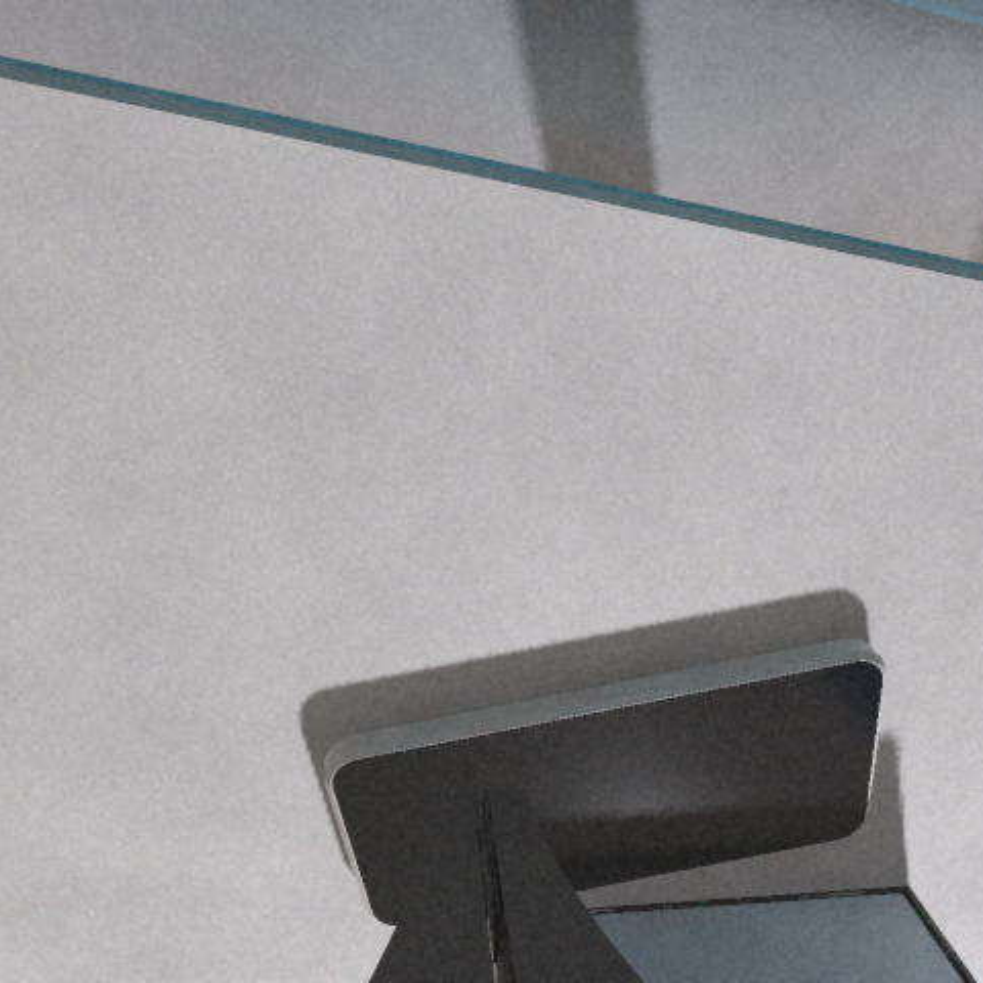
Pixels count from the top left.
How far in front of the end effector tip, along its axis, is the phone at pixel <631, 771>? Give it in cm.
5.4 centimeters.
What is the distance that the fingertips are from pixel <9, 480>? Give it in cm.
11.3 centimeters.
From the wrist camera, does the phone at pixel <631, 771> show up left or right of the gripper?
Right.
Which of pixel <37, 775> and pixel <572, 658> sits nearer to my fingertips?
Pixel <572, 658>.
